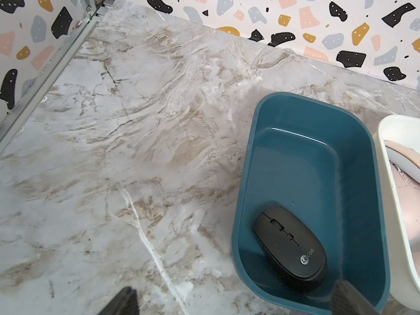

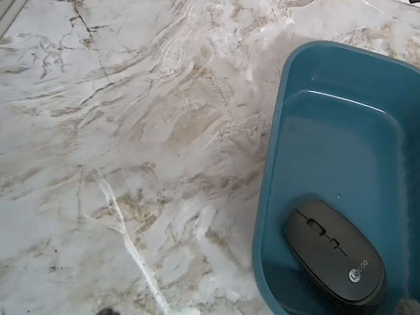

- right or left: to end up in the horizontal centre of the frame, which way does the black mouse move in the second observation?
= left
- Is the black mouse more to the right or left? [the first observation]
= right
